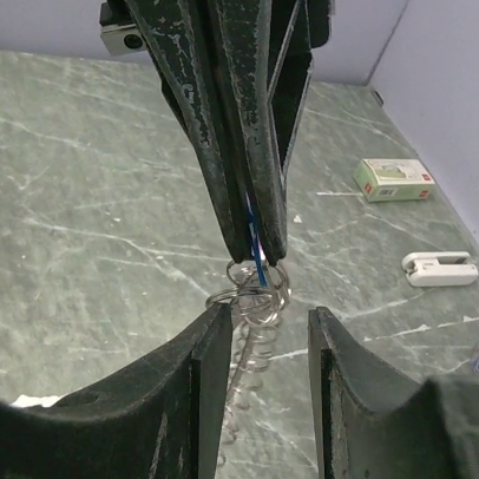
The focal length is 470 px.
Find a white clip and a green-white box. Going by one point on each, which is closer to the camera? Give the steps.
White clip: pixel (428, 269), depth ≈ 58.6 cm
Green-white box: pixel (385, 178), depth ≈ 66.2 cm
Comparison: 58.6 < 66.2
Answer: white clip
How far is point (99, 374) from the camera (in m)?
0.407
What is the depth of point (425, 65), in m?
0.784
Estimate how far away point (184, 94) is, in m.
0.109
